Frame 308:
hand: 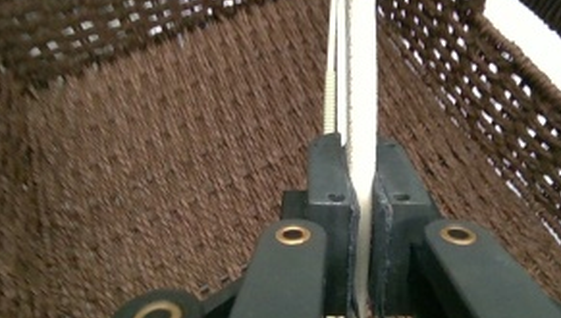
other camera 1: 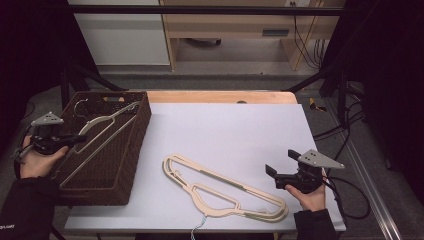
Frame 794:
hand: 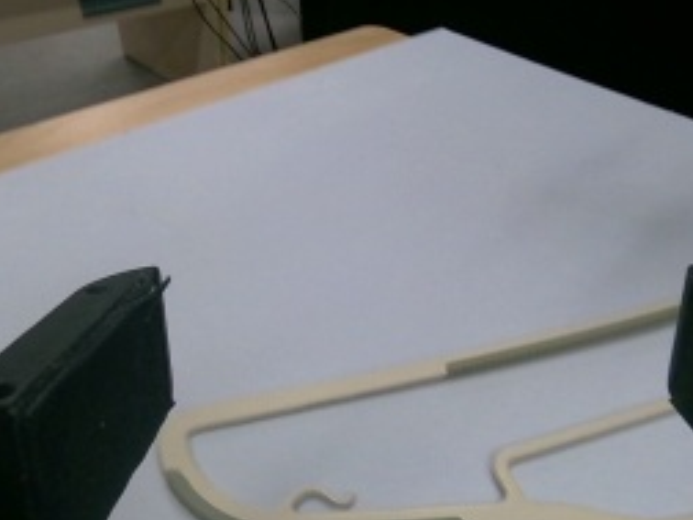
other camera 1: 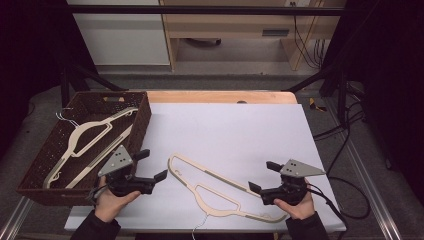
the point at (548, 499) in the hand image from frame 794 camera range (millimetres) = 244
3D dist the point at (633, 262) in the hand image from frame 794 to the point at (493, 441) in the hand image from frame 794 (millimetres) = 173
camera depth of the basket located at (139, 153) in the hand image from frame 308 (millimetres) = 268
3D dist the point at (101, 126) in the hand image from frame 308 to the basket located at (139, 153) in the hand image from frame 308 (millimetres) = 36
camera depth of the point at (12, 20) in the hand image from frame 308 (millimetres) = 258
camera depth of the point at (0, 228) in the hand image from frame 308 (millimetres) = 201
